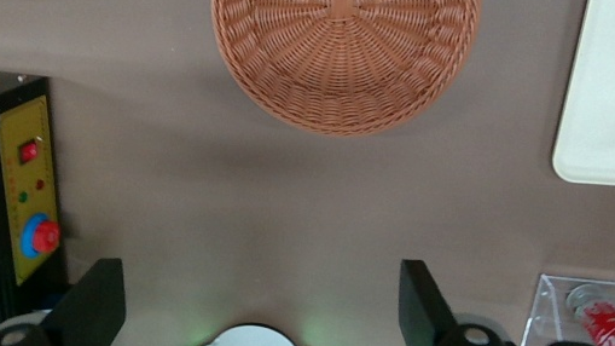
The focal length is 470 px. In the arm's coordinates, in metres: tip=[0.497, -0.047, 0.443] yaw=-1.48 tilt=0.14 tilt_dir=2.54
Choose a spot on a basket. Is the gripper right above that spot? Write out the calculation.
Basket: pixel (346, 1)
Going straight down, the gripper lands at: (320, 63)
Error right in the image ≈ 0.031 m
Error up in the image ≈ 0.074 m
Image right, in the arm's axes = (cos(yaw), sin(yaw)) = (cos(-1.48), sin(-1.48)) = (0.091, -0.996)
Image up, in the arm's axes = (-sin(yaw), cos(yaw)) = (0.996, 0.091)
Move = error right * image right + error up * image up = 0.031 * (0.091, -0.996) + 0.074 * (0.996, 0.091) = (0.077, -0.024) m
New position = tip + move = (0.497, -0.047) + (0.077, -0.024) = (0.574, -0.071) m
Distance to move = sqrt(0.077^2 + (-0.024)^2) = 0.081 m
Lined up (within 0.02 m)? 0.081 >= 0.02, so no
